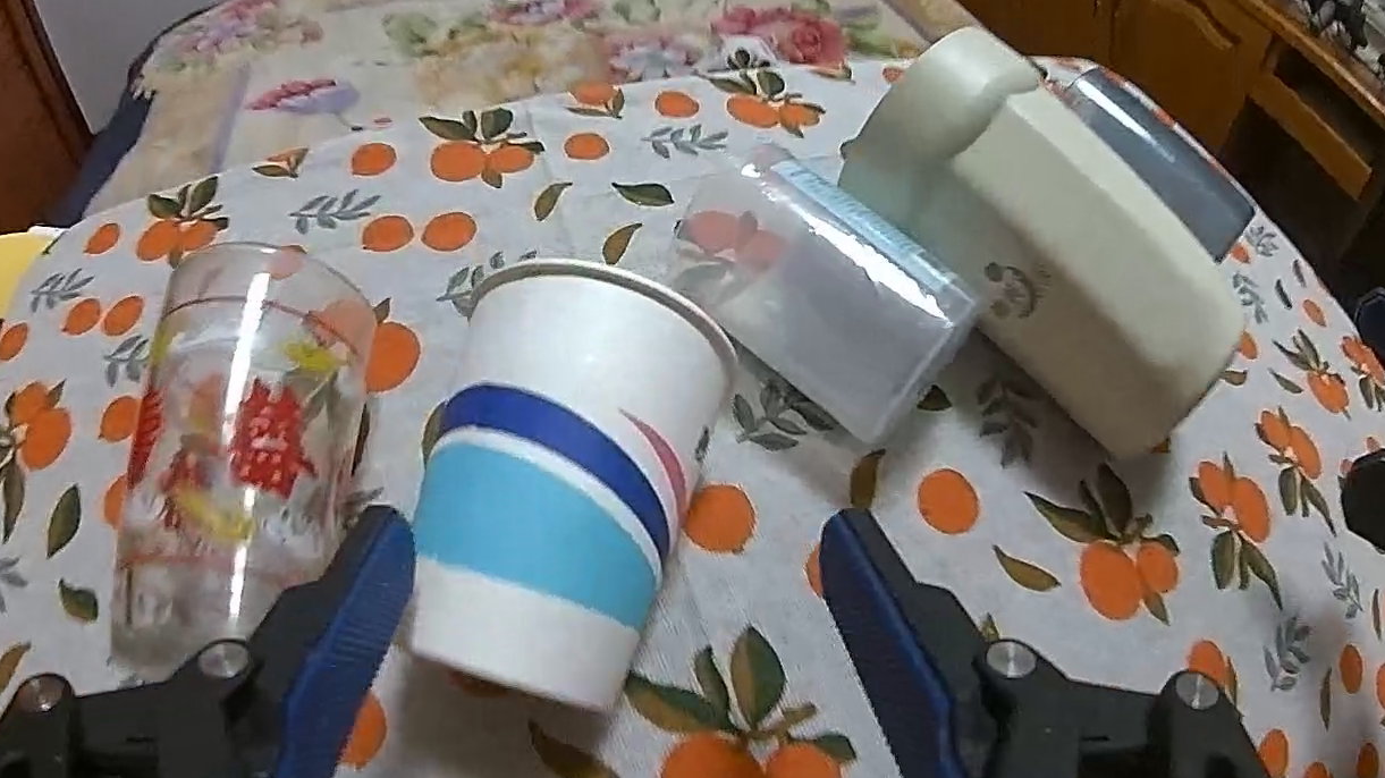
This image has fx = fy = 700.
Query: Rotate the picture so its left edge becomes the top. Is the frosted plastic cup at pixel (837,310) now above or below the paper cup at pixel (565,480)? Return JSON.
Result: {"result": "below"}
Query: In a horizontally flipped copy of this photo, is the paper cup at pixel (565,480) to the right or left of the grey-blue cup at pixel (1160,157)? Return JSON.
Result: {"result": "right"}
